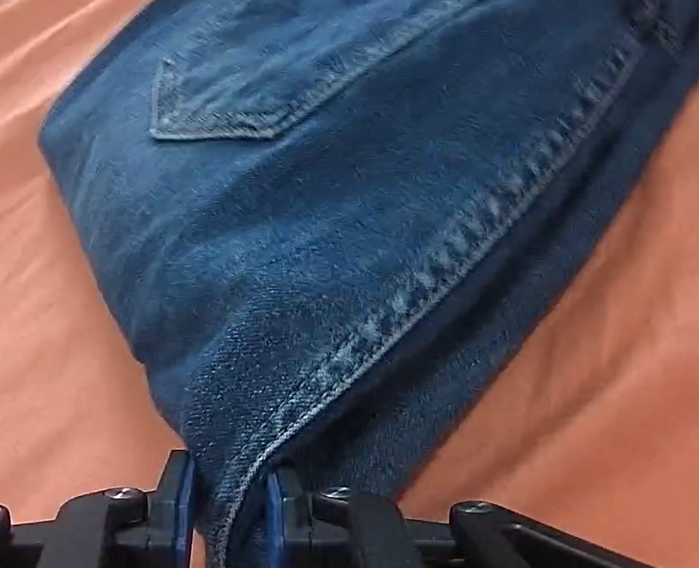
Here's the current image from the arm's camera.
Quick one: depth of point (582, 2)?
198mm
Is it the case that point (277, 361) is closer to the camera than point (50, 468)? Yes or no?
Yes
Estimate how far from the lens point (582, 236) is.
181mm
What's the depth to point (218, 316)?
155mm
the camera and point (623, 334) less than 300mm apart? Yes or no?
Yes
